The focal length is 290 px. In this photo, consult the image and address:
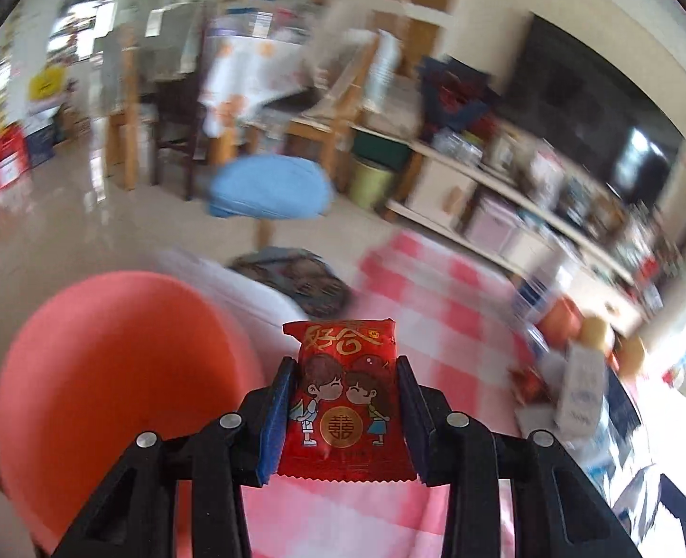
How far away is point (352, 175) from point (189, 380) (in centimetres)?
145.4

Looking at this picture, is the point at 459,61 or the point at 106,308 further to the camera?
the point at 459,61

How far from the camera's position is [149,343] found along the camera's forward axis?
20.9 centimetres

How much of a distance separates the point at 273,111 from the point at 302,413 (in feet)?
4.245

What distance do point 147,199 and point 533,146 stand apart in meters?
1.890

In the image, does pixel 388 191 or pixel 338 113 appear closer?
pixel 338 113

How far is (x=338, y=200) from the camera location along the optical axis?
1.554 metres

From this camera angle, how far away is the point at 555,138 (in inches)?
43.14

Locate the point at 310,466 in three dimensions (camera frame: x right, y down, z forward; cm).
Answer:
(-1.2, 6.5, 8.6)

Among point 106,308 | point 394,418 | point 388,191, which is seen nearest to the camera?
point 394,418

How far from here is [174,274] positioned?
278mm

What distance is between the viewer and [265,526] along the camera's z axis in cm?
13.8

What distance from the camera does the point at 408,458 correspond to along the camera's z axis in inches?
3.40

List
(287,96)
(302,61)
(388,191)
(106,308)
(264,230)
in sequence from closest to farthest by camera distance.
(106,308), (264,230), (302,61), (287,96), (388,191)

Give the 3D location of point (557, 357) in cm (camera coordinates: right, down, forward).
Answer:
(24.8, 8.9, 26.3)

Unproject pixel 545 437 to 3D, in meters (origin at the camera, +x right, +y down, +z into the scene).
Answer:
(0.057, 0.044, 0.058)

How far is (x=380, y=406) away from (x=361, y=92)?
1221 millimetres

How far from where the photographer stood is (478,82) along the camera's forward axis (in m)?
1.102

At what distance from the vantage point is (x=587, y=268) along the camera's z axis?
3.714ft

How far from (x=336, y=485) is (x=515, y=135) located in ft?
5.365

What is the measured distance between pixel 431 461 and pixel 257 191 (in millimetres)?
547

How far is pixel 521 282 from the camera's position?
0.327m
